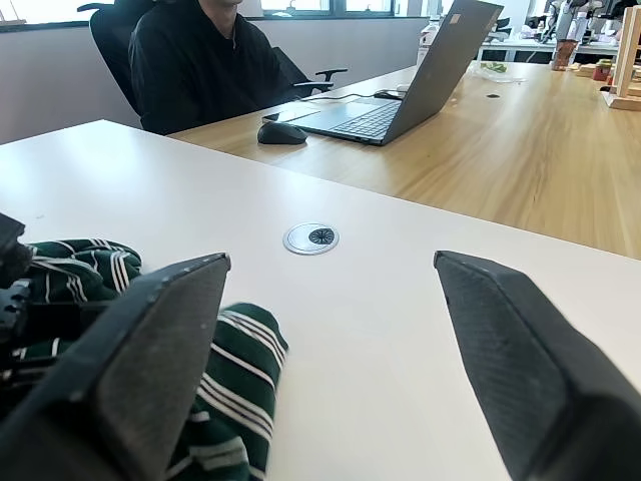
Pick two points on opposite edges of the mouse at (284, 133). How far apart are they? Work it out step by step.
Actual size ≈ 9.8 cm
Opposite edges: (257, 132), (305, 134)
Size in the image = √((305 - 257)² + (134 - 132)²) = 48 px
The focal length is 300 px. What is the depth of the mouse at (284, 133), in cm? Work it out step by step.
Distance = focal length × actual size / size in the image = 300 × 9.8 / 48 = 61.2 cm
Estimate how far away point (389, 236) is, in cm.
33.0
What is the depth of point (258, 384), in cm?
17.0
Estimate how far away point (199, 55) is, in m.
0.84
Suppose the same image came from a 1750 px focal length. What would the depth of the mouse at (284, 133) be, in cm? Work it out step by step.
Distance = focal length × actual size / size in the image = 1750 × 9.8 / 48 = 357.3 cm
